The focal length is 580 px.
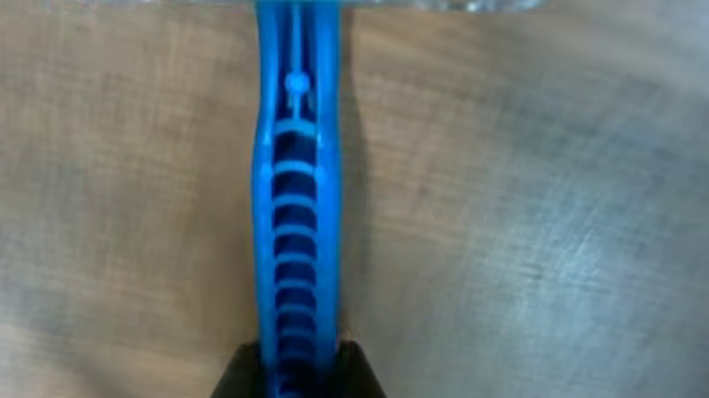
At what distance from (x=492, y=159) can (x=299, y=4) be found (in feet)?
0.109

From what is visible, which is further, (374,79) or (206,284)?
(206,284)

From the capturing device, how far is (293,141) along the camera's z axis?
7.5 cm

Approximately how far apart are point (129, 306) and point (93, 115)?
3.7cm

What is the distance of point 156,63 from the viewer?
0.071 metres

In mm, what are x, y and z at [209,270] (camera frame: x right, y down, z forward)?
(-23, 11, 92)

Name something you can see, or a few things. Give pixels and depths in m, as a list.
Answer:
- blue disposable razor [295, 149]: 0.075 m

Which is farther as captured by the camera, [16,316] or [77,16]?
[16,316]

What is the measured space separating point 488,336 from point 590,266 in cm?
2.1

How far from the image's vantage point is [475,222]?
0.087 meters

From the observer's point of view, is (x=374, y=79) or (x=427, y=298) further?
(x=427, y=298)

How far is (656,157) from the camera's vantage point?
0.262 feet

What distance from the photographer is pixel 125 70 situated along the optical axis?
71 mm

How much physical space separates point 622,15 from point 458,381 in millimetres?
69

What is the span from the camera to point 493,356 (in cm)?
10.5

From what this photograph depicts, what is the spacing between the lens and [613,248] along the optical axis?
90mm

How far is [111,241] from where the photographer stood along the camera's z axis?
0.291ft

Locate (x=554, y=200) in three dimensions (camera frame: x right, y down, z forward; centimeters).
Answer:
(2.8, 0.0, 8.4)
